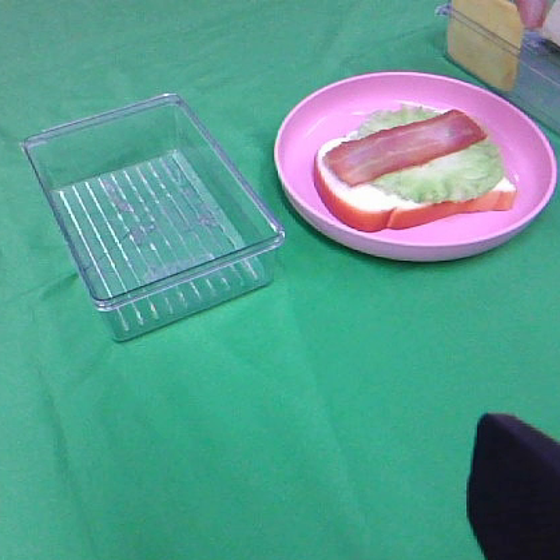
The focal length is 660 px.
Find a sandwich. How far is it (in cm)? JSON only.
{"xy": [420, 166], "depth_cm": 50.3}
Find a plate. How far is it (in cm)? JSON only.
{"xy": [336, 107], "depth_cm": 57.3}
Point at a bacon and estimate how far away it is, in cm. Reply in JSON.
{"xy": [360, 161], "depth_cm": 50.3}
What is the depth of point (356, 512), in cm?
36.1
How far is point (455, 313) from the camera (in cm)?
44.6
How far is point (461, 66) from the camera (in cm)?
63.4
